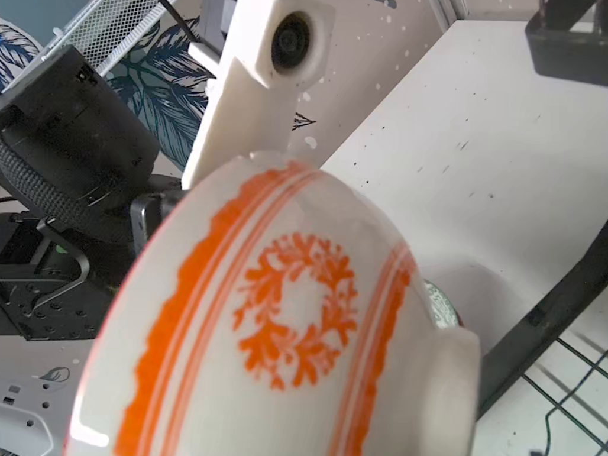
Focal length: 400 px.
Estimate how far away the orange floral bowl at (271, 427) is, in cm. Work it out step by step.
Real size ≈ 6.7 cm
Edge pixels: (86, 365), (469, 442)
Size in the image = sqrt((469 - 86)^2 + (442 - 365)^2) = 391 px
Distance from the camera = focal length * real size / size in the image = 400 * 6.7 / 391 = 6.9 cm
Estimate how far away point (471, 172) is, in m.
0.488
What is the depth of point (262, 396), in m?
0.062
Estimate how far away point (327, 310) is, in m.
0.069
